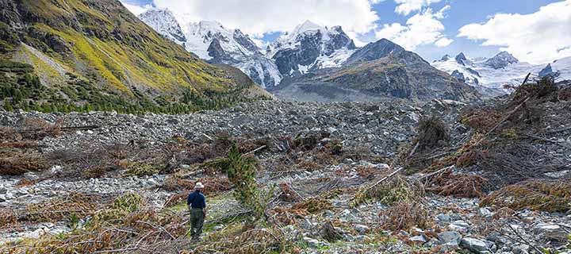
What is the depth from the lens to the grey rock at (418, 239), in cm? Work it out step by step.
Opposite edges: (408, 239), (427, 239)
Physical size across the line of sight ≈ 40.2 cm
Size in pixels = 427 - 408 = 19 px
Focal length ≈ 350 px
Distance from the camera = focal length · physical size / size in pixels = 350 · 40.2 / 19 = 740.5 cm
